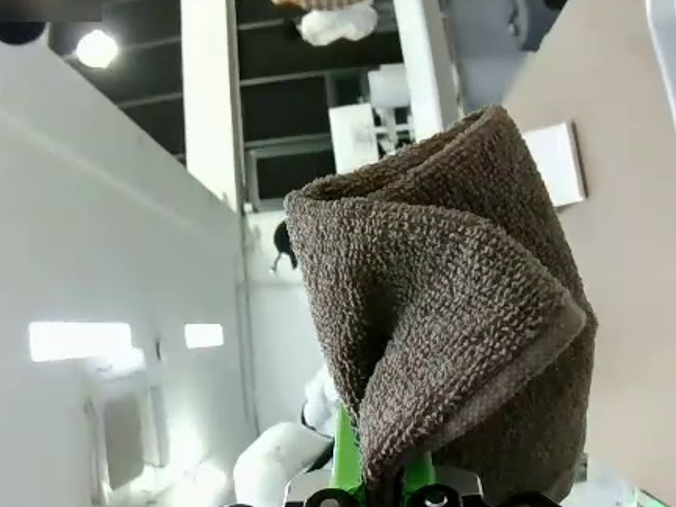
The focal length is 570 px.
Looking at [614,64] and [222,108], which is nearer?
[614,64]

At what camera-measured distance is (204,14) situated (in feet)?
20.463

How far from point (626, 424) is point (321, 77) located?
6.522 metres

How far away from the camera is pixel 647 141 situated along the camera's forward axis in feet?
1.697

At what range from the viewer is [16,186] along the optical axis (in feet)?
7.675

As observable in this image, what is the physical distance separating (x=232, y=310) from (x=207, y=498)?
2074mm

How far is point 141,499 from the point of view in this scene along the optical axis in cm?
309.8

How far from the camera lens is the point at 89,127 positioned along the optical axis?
3.139m

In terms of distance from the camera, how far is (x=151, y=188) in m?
4.011

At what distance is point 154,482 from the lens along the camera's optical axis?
3309mm

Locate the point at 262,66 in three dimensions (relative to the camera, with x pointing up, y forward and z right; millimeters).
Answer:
(2287, 6679, -885)

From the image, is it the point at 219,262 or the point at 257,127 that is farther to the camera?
the point at 257,127

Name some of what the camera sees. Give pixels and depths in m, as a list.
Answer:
- folded brown cloth (449,287): 0.118 m

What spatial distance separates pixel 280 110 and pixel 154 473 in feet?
15.207

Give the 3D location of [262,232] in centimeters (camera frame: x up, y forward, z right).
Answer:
(24.0, 638.0, -84.7)

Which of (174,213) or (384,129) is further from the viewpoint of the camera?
(384,129)

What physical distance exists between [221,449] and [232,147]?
335.6 cm

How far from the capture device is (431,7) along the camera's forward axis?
6.692 ft
